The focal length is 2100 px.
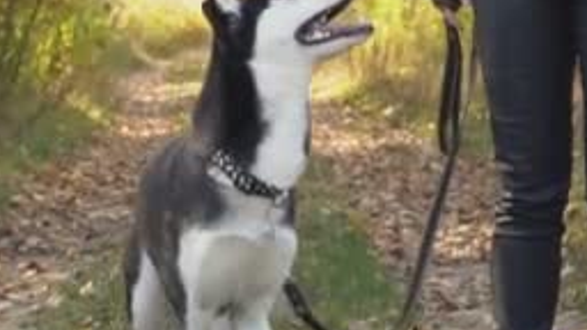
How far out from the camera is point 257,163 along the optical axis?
16.6 feet

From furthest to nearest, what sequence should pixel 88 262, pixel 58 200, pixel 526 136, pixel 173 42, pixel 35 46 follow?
pixel 173 42 > pixel 35 46 > pixel 58 200 > pixel 88 262 > pixel 526 136

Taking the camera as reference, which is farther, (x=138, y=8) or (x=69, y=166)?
(x=138, y=8)

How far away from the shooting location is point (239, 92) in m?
5.10

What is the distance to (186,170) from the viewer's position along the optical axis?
5.21 m

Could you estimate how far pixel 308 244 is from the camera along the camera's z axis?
9.84 meters

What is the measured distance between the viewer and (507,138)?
5.06 metres

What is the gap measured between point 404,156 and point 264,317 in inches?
430

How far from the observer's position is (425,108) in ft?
63.0

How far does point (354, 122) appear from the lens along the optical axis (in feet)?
65.7

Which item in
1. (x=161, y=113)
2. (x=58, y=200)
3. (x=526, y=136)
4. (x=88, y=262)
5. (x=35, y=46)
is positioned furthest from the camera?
(x=161, y=113)

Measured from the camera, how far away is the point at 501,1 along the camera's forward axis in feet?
16.2

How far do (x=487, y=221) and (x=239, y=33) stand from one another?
22.1ft

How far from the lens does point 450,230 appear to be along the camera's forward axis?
11439 mm

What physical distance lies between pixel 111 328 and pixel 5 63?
8.30m

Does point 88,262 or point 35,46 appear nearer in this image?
point 88,262

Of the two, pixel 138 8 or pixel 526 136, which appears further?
pixel 138 8

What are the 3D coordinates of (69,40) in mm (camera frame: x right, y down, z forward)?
(-2064, -1155, 19318)

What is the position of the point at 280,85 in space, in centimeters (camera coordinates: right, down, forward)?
(-3, -19, 508)

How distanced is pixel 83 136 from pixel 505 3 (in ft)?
43.0

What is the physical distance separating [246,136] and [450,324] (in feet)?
11.1

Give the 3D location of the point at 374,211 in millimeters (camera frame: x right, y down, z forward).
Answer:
(481, 278, 12455)

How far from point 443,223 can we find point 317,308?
12.7 ft
